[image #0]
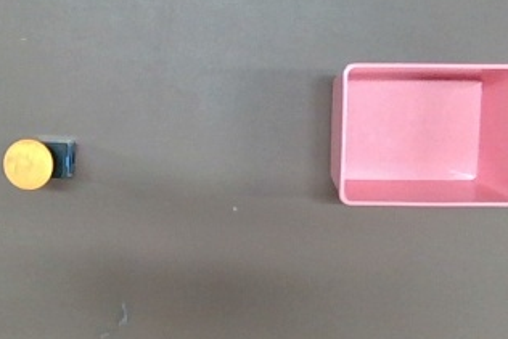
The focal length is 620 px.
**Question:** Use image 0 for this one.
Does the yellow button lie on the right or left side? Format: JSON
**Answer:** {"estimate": "left"}

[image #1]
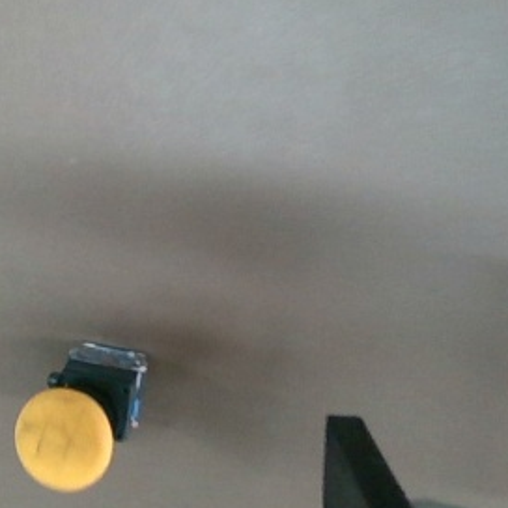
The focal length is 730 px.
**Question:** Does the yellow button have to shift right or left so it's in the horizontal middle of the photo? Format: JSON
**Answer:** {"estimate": "right"}

